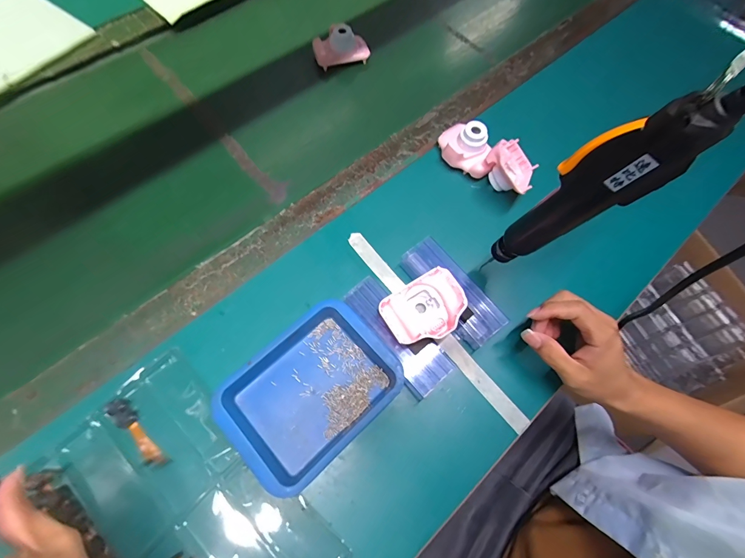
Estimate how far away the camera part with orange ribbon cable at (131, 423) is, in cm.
33.2
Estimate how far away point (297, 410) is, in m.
0.33
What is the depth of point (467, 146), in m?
0.44
